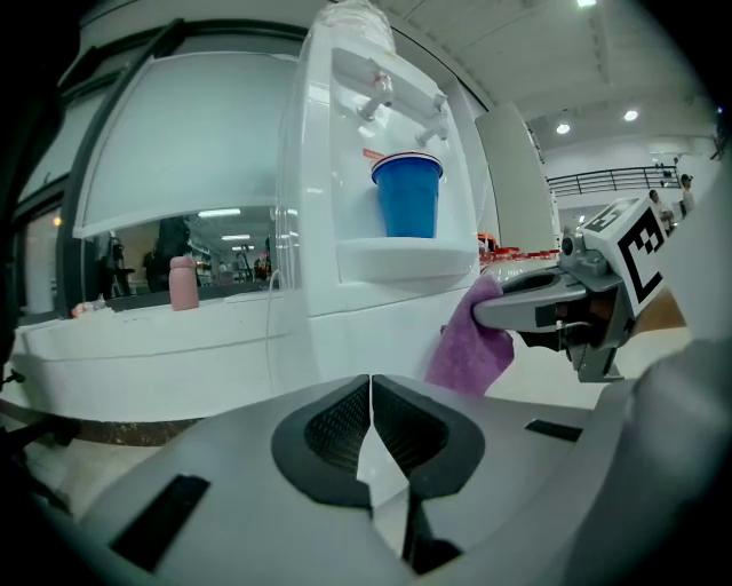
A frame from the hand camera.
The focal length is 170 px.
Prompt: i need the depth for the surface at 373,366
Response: That's 15.6 centimeters.

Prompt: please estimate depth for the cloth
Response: Maybe 15.5 centimeters.

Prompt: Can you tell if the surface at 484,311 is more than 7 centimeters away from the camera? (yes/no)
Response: Yes

